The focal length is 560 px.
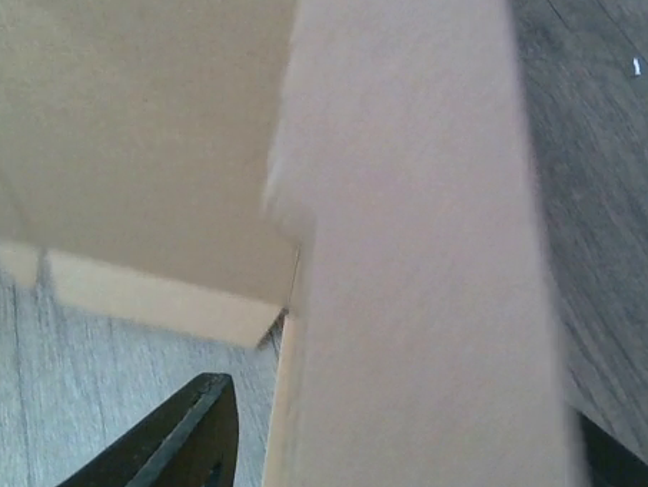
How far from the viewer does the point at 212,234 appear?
0.245 metres

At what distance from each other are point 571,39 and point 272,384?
300mm

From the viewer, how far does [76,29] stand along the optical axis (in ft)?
0.520

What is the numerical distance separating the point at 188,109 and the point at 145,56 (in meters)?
0.021

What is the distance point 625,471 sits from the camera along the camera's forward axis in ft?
0.202

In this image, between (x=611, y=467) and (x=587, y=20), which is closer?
(x=611, y=467)

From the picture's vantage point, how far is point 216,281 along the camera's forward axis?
0.289m

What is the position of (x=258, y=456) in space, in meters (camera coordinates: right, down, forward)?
(-0.033, 0.107, 0.292)

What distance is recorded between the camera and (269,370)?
1.011 feet

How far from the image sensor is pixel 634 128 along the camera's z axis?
339 millimetres

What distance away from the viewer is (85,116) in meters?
0.191

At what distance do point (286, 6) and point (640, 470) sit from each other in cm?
12.1

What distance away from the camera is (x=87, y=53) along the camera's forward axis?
0.166 meters

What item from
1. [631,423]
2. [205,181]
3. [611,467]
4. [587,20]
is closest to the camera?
[611,467]

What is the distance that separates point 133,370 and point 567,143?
28.9 cm

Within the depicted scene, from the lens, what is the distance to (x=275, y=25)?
0.142 m

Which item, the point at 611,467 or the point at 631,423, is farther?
the point at 631,423

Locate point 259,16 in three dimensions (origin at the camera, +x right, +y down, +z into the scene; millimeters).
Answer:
(-17, -58, 141)

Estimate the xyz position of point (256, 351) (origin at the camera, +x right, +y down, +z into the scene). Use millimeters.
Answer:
(-36, 58, 312)

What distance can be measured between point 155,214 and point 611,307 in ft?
0.795

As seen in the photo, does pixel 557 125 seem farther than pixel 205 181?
Yes

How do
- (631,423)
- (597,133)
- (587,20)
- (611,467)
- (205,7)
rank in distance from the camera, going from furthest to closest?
(587,20) > (597,133) > (631,423) > (205,7) > (611,467)

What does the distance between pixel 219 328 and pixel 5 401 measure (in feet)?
0.400
